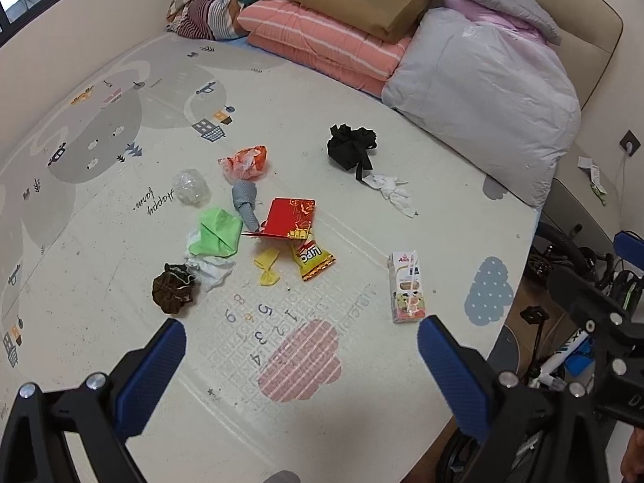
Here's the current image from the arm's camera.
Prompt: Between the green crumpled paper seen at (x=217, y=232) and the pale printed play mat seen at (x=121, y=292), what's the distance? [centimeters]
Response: 24.1cm

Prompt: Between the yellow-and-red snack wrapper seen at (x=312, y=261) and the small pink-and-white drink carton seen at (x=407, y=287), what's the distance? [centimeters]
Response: 17.1cm

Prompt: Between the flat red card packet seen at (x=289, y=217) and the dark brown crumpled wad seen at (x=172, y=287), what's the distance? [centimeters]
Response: 24.8cm

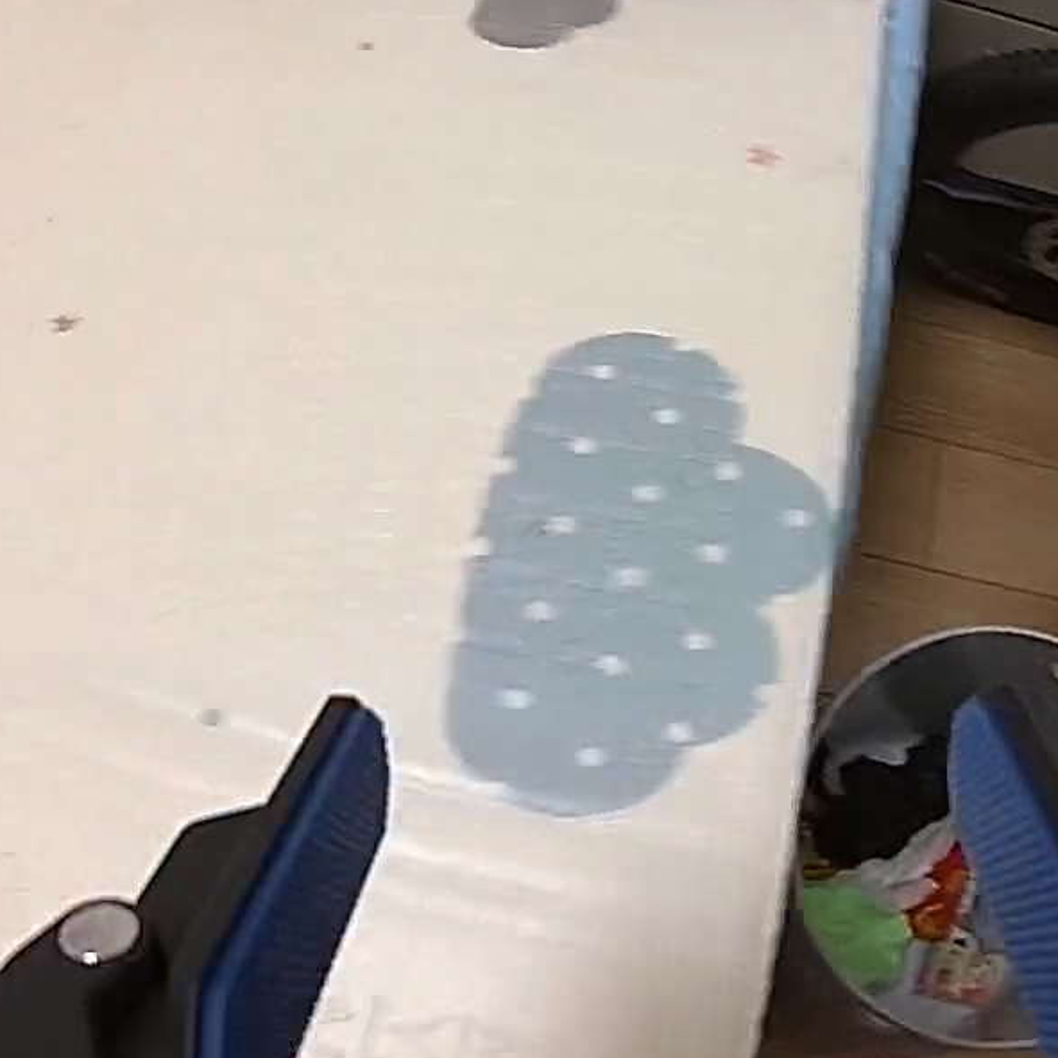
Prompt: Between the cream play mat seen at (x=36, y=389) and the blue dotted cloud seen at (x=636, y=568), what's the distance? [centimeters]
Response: 22.5cm

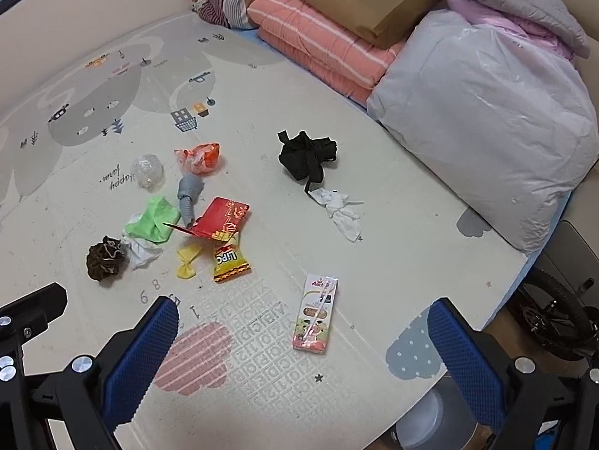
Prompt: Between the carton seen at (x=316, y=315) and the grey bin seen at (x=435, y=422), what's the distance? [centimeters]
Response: 68.1cm

